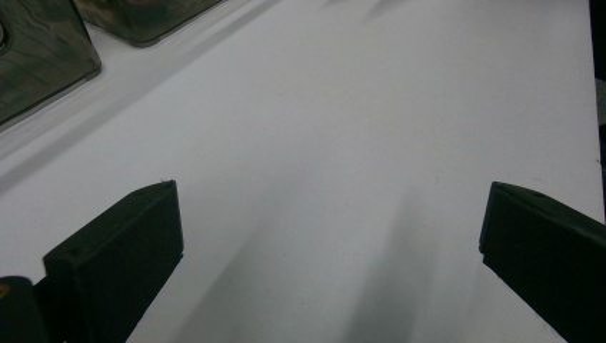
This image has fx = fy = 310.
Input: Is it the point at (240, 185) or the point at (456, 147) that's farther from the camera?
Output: The point at (456, 147).
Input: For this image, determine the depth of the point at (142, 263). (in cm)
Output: Approximately 7.0 cm.
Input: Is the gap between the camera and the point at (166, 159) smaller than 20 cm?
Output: Yes.
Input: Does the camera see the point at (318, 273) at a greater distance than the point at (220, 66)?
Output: No.
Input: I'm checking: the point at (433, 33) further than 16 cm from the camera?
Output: Yes.
